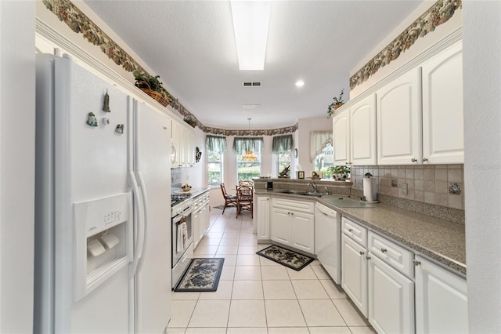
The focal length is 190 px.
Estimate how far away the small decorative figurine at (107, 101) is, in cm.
85.2
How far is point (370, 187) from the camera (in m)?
2.162
